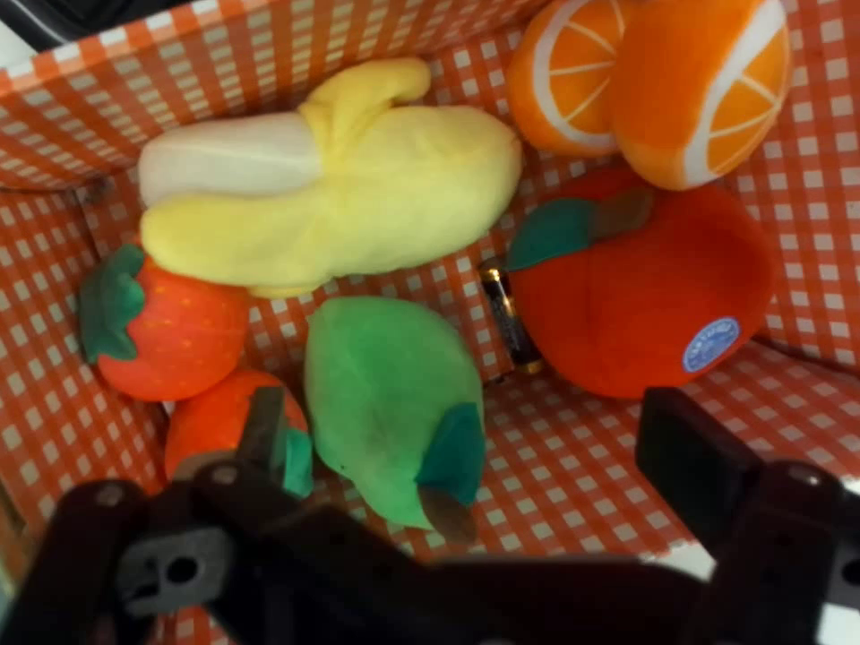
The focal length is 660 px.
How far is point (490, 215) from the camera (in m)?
0.21
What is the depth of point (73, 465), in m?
0.19
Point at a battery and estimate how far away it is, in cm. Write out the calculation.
Pixel: (494, 279)
Edge pixels: (485, 262), (533, 374)
Size in pixels = √((533 - 485)² + (374 - 262)²) = 122 px
True size ≈ 4.9 cm
Distance from the camera = focal length × true size / size in pixels = 660 × 4.9 / 122 = 26.5 cm
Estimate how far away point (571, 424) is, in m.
0.23
